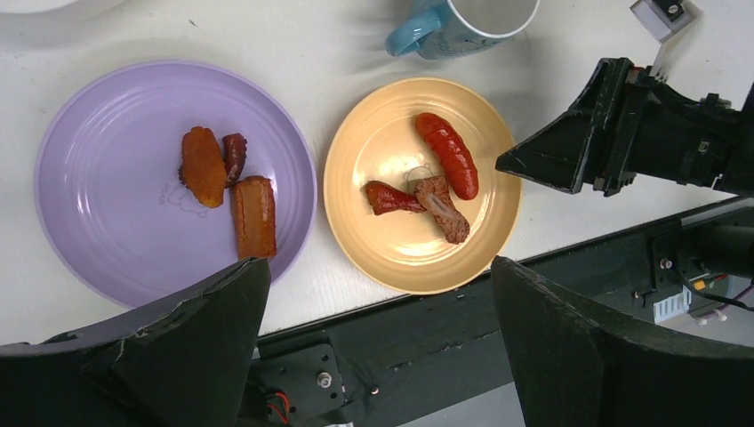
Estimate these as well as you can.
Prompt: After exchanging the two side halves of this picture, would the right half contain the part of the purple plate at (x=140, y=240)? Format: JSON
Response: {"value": "yes"}

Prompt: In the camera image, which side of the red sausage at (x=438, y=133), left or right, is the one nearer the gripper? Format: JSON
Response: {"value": "left"}

